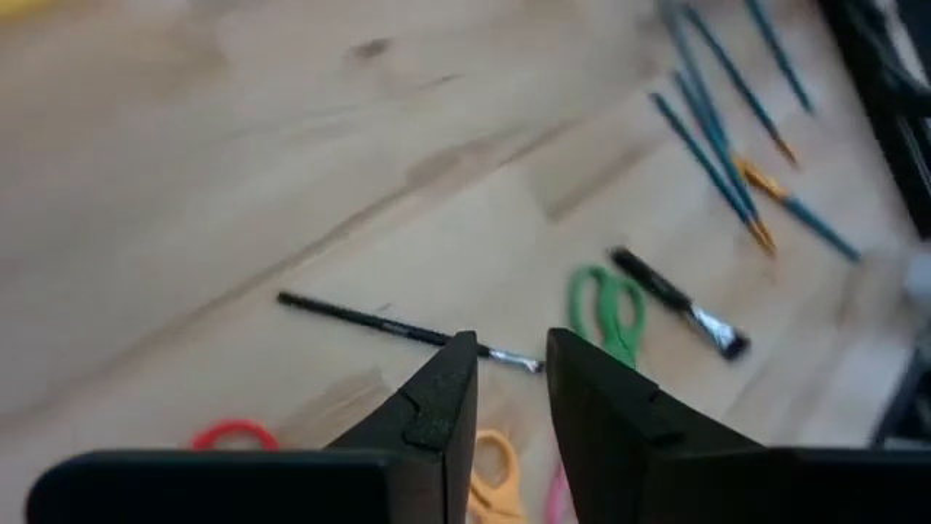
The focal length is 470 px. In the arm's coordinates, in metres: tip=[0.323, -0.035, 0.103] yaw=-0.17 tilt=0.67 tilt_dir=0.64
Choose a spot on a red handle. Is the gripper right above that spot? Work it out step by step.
Red handle: at (234, 435)
Going straight down, the gripper lands at: (366, 336)
Offset right in the picture ≈ -0.052 m
Offset up in the picture ≈ -0.037 m
Picture right, in the arm's axes = (cos(yaw), sin(yaw)) = (cos(-0.17), sin(-0.17)) = (0.986, -0.169)
Picture up, in the arm's axes = (-sin(yaw), cos(yaw)) = (0.169, 0.986)
Move = offset right × picture right + offset up × picture up = -0.052 × (0.986, -0.169) + (-0.037) × (0.169, 0.986) = (-0.058, -0.028) m
Target = tip + move = (0.323, -0.035) + (-0.058, -0.028) = (0.265, -0.063) m
Length of the move = √((-0.058)² + (-0.028)²) = 0.064 m
Lined up (within 0.02 m)? 0.064 ≥ 0.02, so no
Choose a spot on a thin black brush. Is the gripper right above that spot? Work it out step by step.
Thin black brush: at (409, 331)
Going straight down, the gripper lands at: (366, 336)
Offset right in the picture ≈ 0.021 m
Offset up in the picture ≈ 0.003 m
Picture right, in the arm's axes = (cos(yaw), sin(yaw)) = (cos(-0.17), sin(-0.17)) = (0.986, -0.169)
Picture up, in the arm's axes = (-sin(yaw), cos(yaw)) = (0.169, 0.986)
Move = offset right × picture right + offset up × picture up = 0.021 × (0.986, -0.169) + 0.003 × (0.169, 0.986) = (0.021, -0.001) m
Target = tip + move = (0.323, -0.035) + (0.021, -0.001) = (0.344, -0.036) m
Length of the move = √(0.021² + (-0.001)²) = 0.021 m
Lined up (within 0.02 m)? 0.021 ≥ 0.02, so no
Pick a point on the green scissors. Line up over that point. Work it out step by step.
Green scissors: at (607, 309)
Going straight down, the gripper lands at: (366, 336)
Offset right in the picture ≈ 0.144 m
Offset up in the picture ≈ 0.015 m
Picture right, in the arm's axes = (cos(yaw), sin(yaw)) = (cos(-0.17), sin(-0.17)) = (0.986, -0.169)
Picture up, in the arm's axes = (-sin(yaw), cos(yaw)) = (0.169, 0.986)
Move = offset right × picture right + offset up × picture up = 0.144 × (0.986, -0.169) + 0.015 × (0.169, 0.986) = (0.145, -0.010) m
Target = tip + move = (0.323, -0.035) + (0.145, -0.010) = (0.468, -0.045) m
Length of the move = √(0.145² + (-0.010)²) = 0.145 m
Lined up before moving (within 0.02 m)? 0.145 ≥ 0.02, so no
